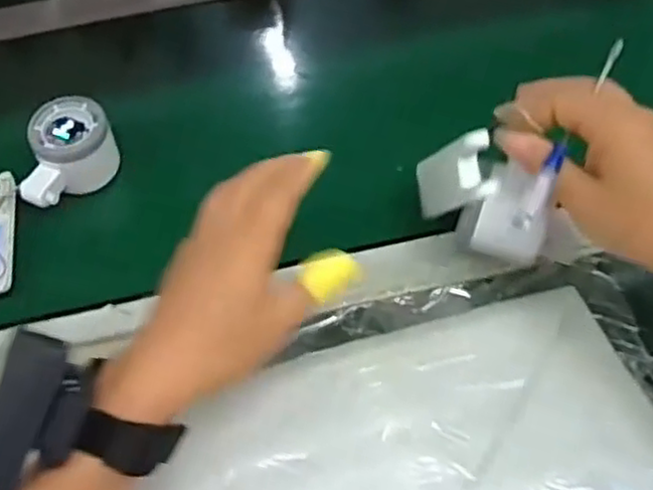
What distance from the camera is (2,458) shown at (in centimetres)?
29.3

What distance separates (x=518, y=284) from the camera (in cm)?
47.8

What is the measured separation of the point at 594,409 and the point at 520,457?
5.6cm

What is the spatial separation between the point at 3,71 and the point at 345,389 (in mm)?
605

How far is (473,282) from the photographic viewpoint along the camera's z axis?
0.479 metres

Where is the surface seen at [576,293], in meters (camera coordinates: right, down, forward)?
(0.167, 0.032, 0.478)

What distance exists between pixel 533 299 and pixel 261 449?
0.681 feet

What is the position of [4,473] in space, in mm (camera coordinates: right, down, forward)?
(-143, 102, 292)

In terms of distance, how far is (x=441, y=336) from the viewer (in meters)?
0.460

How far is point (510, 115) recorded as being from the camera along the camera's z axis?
40.5cm

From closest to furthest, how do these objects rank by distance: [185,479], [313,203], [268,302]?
[268,302], [185,479], [313,203]

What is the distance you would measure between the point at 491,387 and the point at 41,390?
27.1 cm

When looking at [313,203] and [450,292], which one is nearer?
[450,292]

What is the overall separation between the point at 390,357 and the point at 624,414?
0.141 m

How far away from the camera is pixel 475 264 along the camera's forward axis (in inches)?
18.88

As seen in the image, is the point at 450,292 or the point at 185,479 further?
the point at 450,292

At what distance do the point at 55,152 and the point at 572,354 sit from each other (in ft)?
1.249

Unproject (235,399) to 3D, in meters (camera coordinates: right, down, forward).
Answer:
(-0.056, 0.095, 0.417)

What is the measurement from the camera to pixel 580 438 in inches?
16.65

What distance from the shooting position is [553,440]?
0.423 m

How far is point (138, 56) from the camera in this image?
0.853m

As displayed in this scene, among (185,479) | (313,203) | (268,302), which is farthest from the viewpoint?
(313,203)

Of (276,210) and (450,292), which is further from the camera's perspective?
(450,292)
